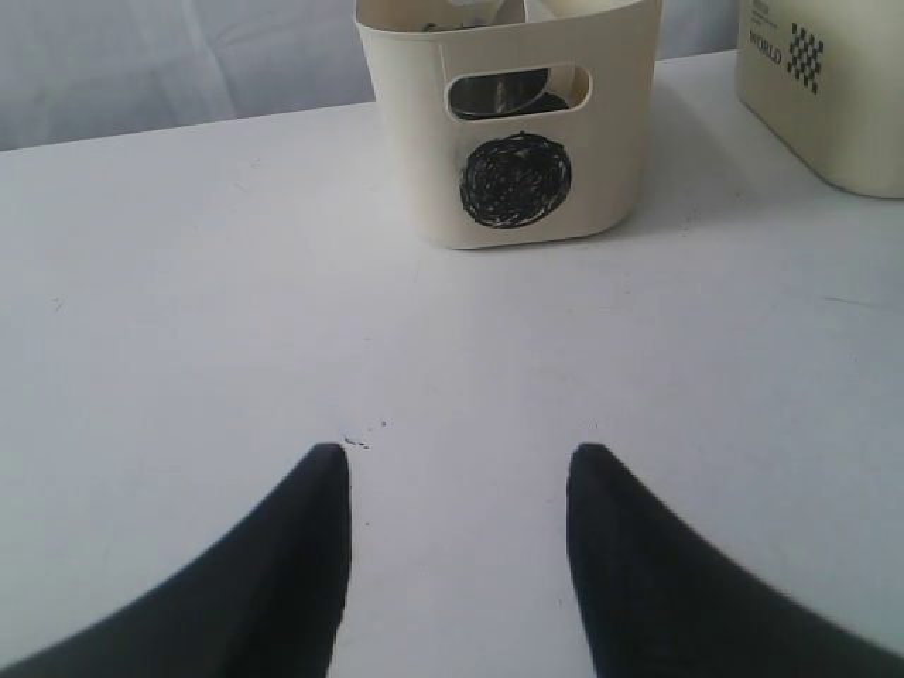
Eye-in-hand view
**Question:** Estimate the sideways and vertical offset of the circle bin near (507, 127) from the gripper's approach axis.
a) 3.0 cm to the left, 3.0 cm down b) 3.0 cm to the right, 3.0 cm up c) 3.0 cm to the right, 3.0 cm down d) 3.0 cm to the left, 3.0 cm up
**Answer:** b

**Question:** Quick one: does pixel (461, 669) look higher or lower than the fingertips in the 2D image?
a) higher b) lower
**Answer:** b

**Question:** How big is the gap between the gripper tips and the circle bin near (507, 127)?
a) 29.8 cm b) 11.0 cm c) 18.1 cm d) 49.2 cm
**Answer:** a

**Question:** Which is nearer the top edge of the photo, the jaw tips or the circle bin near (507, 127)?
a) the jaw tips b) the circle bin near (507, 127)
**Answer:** b

